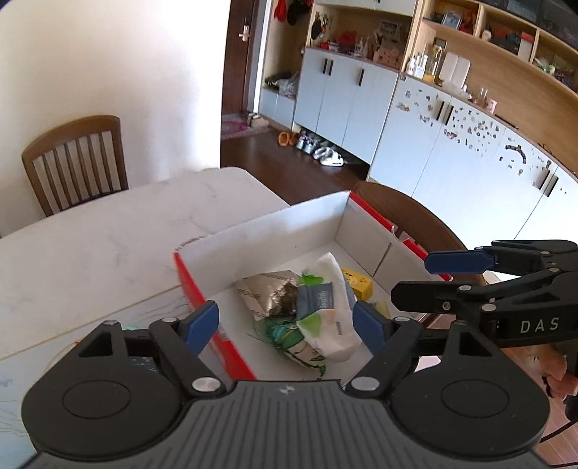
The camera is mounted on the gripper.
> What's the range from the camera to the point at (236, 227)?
About 319 millimeters.
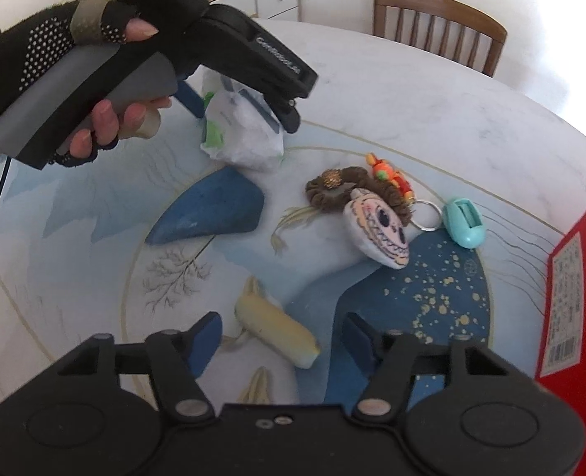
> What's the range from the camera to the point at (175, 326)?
About 174 millimeters.
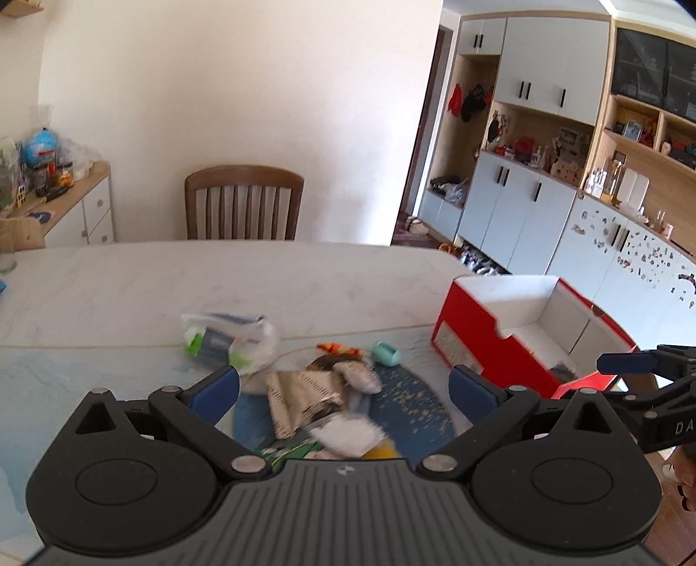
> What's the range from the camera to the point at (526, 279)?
About 484 millimeters.
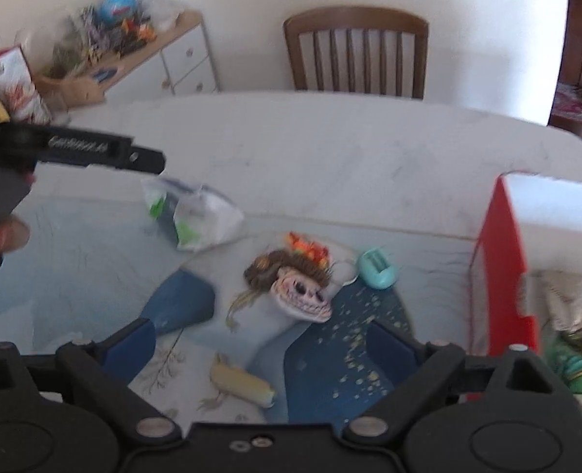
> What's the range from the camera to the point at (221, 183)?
About 439 millimeters.
